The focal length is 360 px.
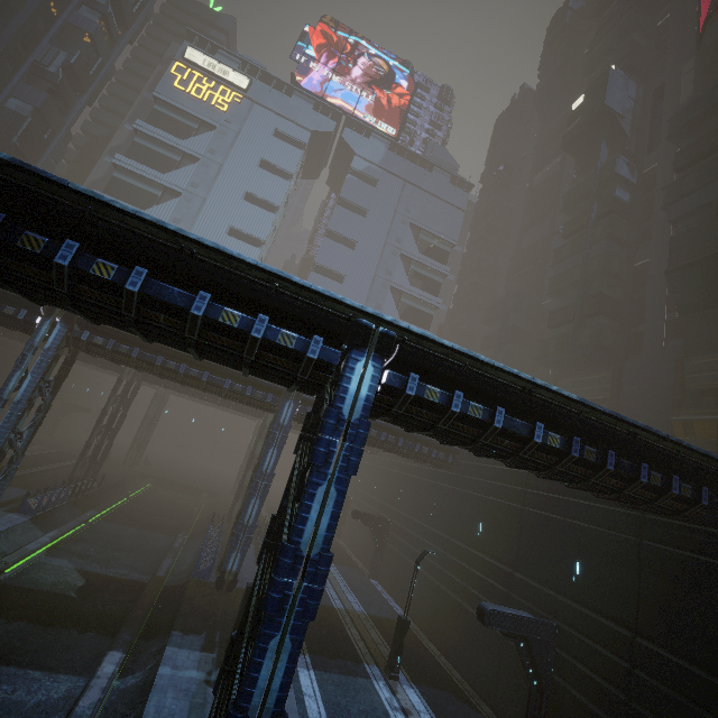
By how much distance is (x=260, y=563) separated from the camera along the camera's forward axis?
9602 millimetres

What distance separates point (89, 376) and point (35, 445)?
1696cm

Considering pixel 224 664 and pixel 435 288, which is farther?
pixel 435 288

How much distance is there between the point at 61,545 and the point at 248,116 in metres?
57.0

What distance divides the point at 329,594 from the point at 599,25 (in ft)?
261

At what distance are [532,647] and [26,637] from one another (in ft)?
64.8

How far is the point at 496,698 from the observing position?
54.6ft

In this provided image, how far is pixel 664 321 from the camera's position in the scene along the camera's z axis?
31.2 metres

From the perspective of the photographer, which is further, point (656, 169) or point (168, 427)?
point (168, 427)

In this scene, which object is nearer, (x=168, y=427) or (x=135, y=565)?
(x=135, y=565)

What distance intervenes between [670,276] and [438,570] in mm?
28632

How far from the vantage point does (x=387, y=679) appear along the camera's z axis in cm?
1641

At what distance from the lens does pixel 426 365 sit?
9156mm

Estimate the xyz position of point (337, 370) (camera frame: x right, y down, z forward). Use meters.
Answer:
(-0.60, 0.32, 9.84)

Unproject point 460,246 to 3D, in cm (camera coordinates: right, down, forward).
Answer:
(1829, -2032, 6469)

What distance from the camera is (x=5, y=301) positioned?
765 inches

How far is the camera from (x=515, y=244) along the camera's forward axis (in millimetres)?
59031

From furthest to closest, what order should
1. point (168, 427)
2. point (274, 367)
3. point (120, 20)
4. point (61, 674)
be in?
point (168, 427), point (120, 20), point (61, 674), point (274, 367)

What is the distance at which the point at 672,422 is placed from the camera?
26609mm

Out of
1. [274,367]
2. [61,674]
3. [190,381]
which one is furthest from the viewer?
[190,381]

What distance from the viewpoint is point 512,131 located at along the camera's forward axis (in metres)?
69.1

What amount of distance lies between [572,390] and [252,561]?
3381 centimetres

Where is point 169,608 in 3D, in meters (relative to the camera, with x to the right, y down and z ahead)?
(-9.44, 12.46, 17.92)
